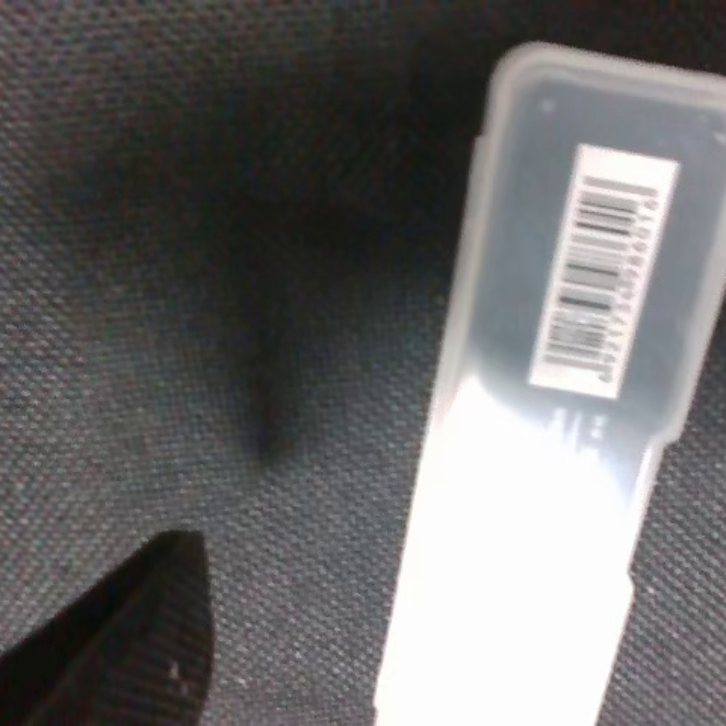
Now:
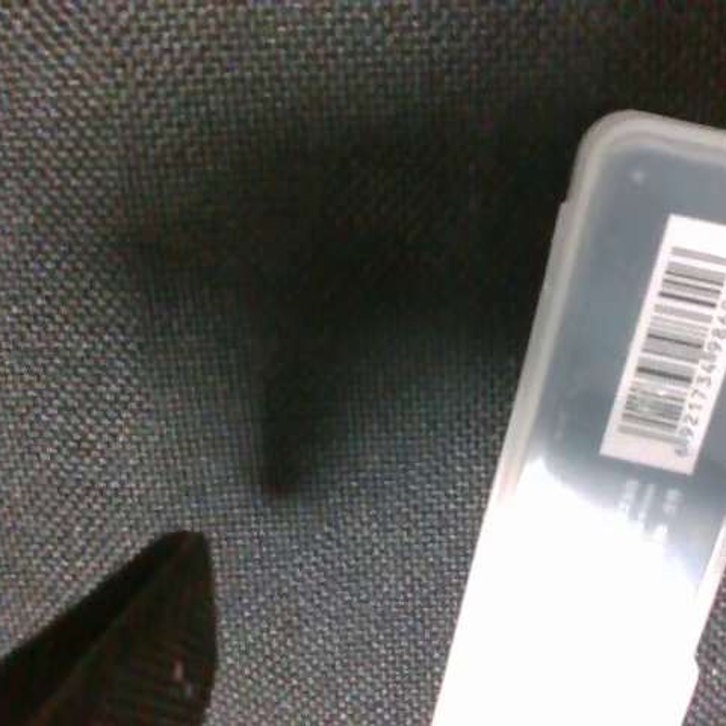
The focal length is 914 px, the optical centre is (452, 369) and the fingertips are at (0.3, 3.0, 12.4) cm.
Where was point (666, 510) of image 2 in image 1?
[594, 435]
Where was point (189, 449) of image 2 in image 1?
[125, 402]
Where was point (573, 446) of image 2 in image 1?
[503, 377]
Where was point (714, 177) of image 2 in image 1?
[621, 106]
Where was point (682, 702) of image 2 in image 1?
[620, 620]
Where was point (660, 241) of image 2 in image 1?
[572, 171]
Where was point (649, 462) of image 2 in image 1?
[575, 389]
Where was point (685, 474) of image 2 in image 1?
[611, 399]
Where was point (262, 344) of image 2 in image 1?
[190, 292]
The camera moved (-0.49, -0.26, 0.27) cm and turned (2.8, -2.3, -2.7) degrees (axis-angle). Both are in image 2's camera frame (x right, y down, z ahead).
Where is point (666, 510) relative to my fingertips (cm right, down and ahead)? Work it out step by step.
Same point in image 1: (594, 435)
Lens distortion: small
Without the rotation = (594, 435) rotated by (-2.8, 2.3, 2.7) degrees = (628, 488)
Disparity in x = 628 - 666 = -38 px
Pixels from centre = 628 - 452 = 176 px
Depth = (focal length × move right - pixels from centre × move ahead) / disparity = (914 × (-0.49) - 176 × 0.27) / (-38) = (-447.86 - 47.52) / (-38) = -495.38 / (-38) = 13.0 cm
Right of the camera = (x - centre x) × depth / focal length = (666 - 452) × 13.0 / 914 = 3.0 cm
Down from the camera = (y - centre y) × depth / focal length = (510 - 369) × 13.0 / 914 = 2.0 cm
Offset = (right, down, depth) - fingertips = (3.0, 2.0, 13.0) - (0.3, 3.0, 12.4) = (2.7, -1.0, 0.6) cm
Between the fingers? maybe
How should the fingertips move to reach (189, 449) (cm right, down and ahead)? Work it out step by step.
Same point in image 1: (125, 402)
Lens distortion: small
Without the rotation = (125, 402) rotated by (-2.8, 2.3, 2.7) degrees = (163, 432)
Disparity in x = 163 - 189 = -26 px
Pixels from centre = 163 - 452 = -289 px
Depth = (focal length × move right - pixels from centre × move ahead) / disparity = (914 × (-0.49) - (-289) × 0.27) / (-26) = (-447.86 - (-78.03)) / (-26) = -369.83 / (-26) = 14.2 cm
Right of the camera = (x - centre x) × depth / focal length = (189 - 452) × 14.2 / 914 = -4.1 cm
Down from the camera = (y - centre y) × depth / focal length = (449 - 369) × 14.2 / 914 = 1.2 cm
Offset = (right, down, depth) - fingertips = (-4.1, 1.2, 14.2) - (0.3, 3.0, 12.4) = (-4.4, -1.8, 1.8) cm
Between the fingers? no
